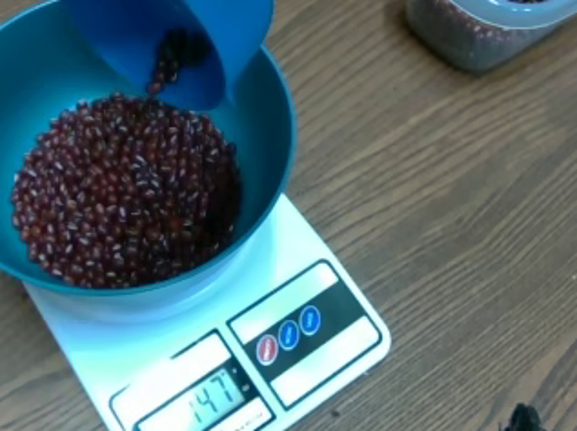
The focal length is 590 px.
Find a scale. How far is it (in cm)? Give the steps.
Position in the image: (208, 368)
Opposite edges: (93, 401), (333, 257)
Span in pixels = √((333 - 93)² + (401 - 257)²) = 280 px
Real span ≈ 15.1 cm
Distance from the camera = focal length × real span / span in pixels = 590 × 15.1 / 280 = 31.8 cm
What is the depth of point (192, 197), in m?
0.31
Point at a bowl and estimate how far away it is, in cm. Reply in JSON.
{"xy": [33, 70], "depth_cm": 31.8}
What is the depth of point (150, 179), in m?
0.31
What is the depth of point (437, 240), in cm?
36.1
